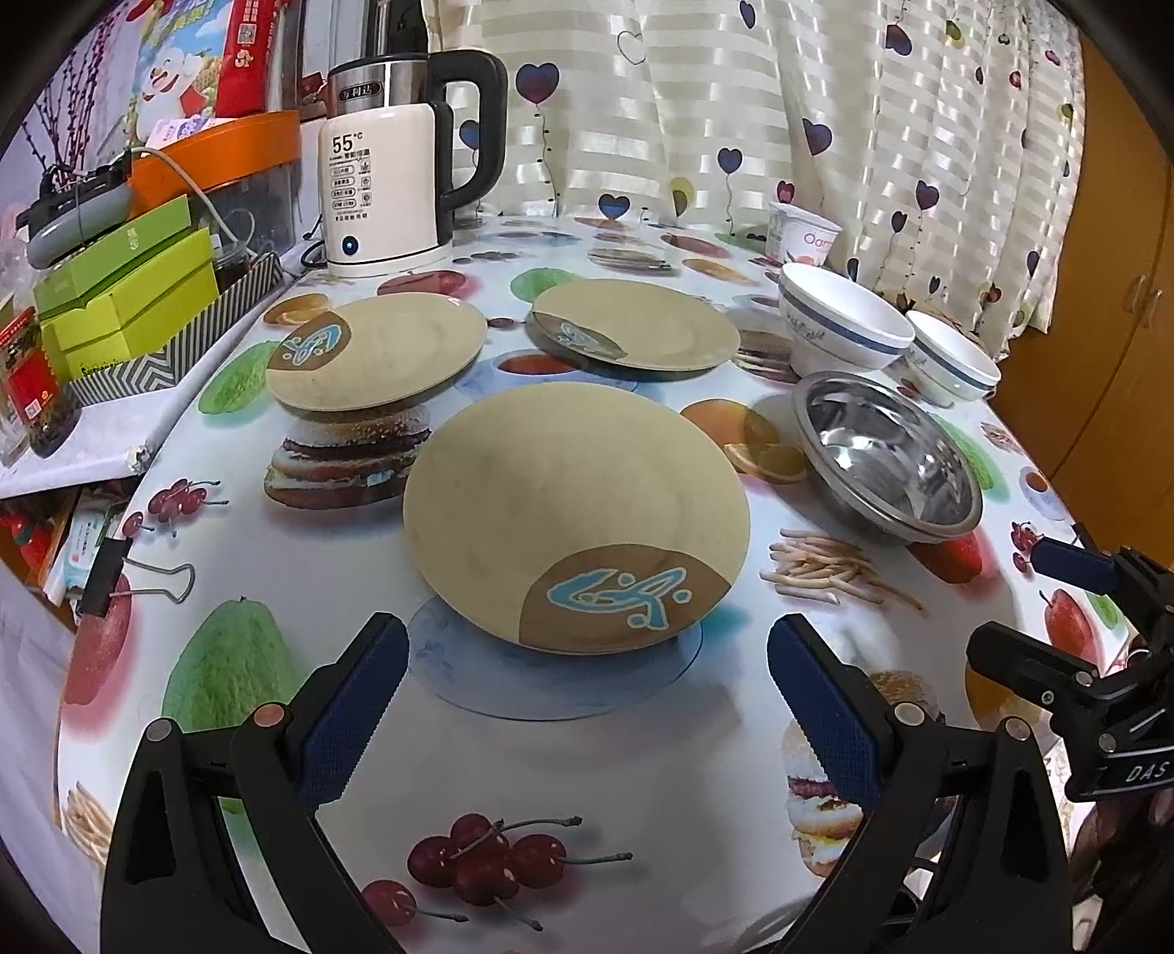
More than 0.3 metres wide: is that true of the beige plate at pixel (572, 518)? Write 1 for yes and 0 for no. 0
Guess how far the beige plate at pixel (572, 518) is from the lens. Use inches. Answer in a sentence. Along the camera's viewing axis, the beige plate at pixel (572, 518) is 7.6 inches out.
